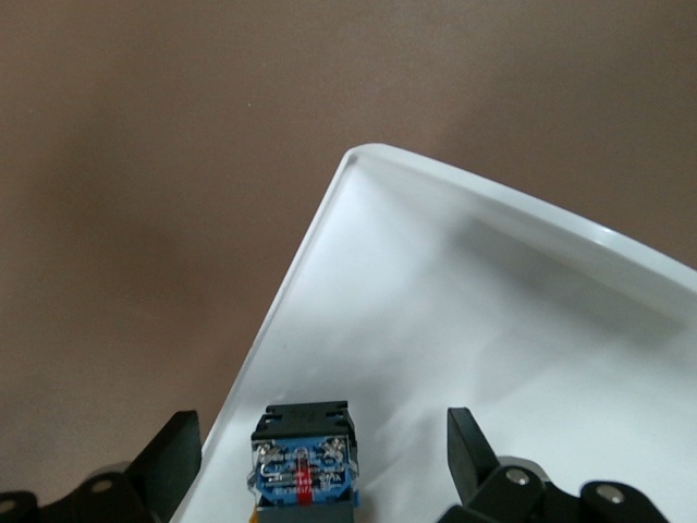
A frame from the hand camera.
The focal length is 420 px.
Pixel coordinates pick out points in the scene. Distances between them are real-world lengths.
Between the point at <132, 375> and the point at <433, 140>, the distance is 281 mm.
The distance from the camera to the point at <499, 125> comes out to 297 mm.
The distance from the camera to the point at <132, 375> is 313 mm.
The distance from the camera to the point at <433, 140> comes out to 298 mm.
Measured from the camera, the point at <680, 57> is 293 mm away.
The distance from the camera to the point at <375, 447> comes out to 184 mm.
